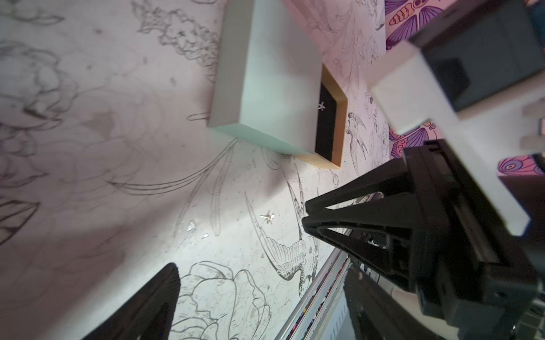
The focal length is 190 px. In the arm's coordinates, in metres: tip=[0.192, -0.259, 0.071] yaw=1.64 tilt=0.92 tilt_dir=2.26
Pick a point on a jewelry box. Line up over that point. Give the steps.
Jewelry box: pixel (265, 80)
Where the gripper would land: (199, 242)
Error right in the image ~ 0.026 m
Error up in the image ~ 0.106 m
Image right, in the arm's axes = (cos(yaw), sin(yaw)) = (cos(1.64), sin(1.64)) = (-0.069, 0.998)
Image up, in the arm's axes = (-sin(yaw), cos(yaw)) = (-0.998, -0.069)
Move = error right * image right + error up * image up = 0.026 * (-0.069, 0.998) + 0.106 * (-0.998, -0.069) = (-0.108, 0.019) m
New position = tip + move = (0.192, -0.259) + (-0.108, 0.019) = (0.084, -0.240) m
Distance to move = sqrt((-0.108)**2 + 0.019**2) = 0.110 m
Lined up before the move (within 0.02 m)? 0.110 >= 0.02, so no
